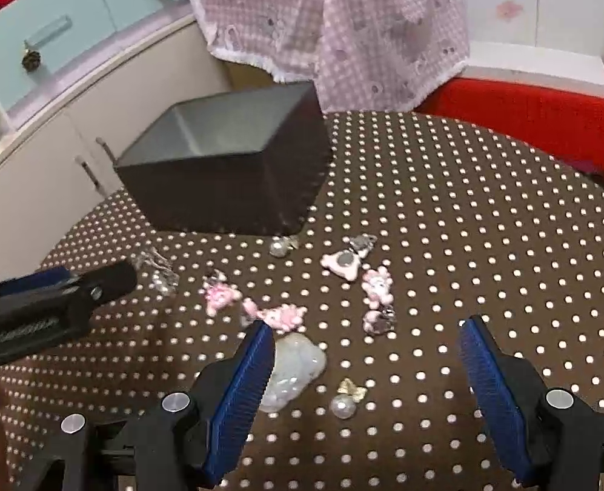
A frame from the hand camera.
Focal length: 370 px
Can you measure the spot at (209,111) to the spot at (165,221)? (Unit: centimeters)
9.3 centimeters.

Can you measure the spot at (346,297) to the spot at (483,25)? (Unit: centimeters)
144.1 centimeters.

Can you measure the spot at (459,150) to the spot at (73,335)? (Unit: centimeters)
27.4 centimeters.

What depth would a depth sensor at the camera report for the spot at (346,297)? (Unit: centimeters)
20.3 centimeters.

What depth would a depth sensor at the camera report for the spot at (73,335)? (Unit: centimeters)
13.3 centimeters.

